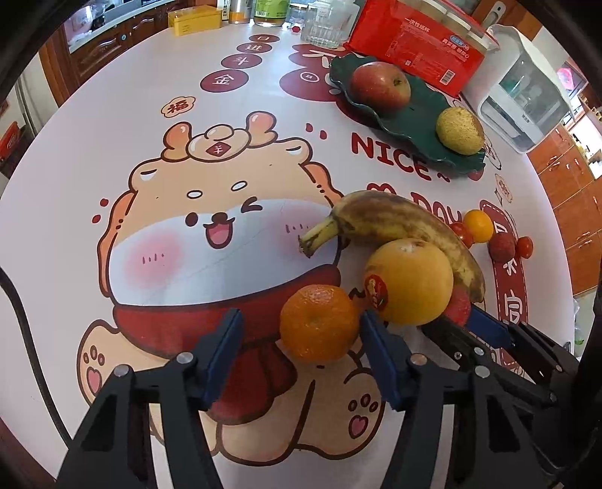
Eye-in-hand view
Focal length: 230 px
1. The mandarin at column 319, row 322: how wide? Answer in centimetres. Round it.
4 centimetres
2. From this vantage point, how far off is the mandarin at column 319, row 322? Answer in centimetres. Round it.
10 centimetres
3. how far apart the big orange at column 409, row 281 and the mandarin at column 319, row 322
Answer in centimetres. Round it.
5 centimetres
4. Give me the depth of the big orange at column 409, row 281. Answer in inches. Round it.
4 inches
